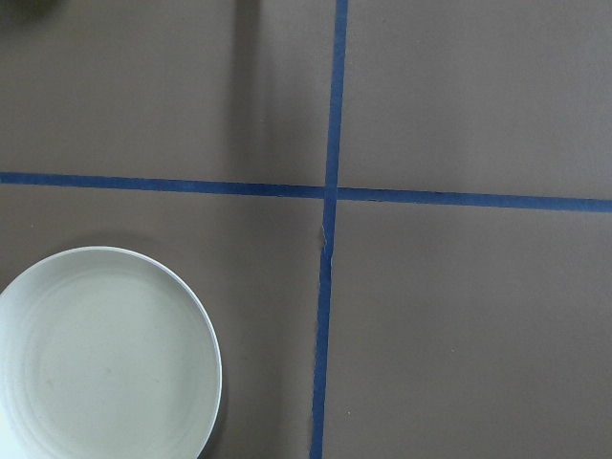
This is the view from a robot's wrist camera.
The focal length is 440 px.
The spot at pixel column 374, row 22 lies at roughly 37 centimeters from the camera.
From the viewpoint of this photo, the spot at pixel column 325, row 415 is 36 centimeters away.
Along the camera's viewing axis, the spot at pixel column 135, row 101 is 38 centimeters out.
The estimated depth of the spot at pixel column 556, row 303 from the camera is 35 centimeters.
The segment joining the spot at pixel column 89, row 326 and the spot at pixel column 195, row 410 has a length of 11 centimeters.
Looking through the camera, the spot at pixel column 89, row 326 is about 37 centimeters away.
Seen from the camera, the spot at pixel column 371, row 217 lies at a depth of 36 centimeters.
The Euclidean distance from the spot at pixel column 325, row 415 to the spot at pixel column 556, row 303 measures 20 centimeters.
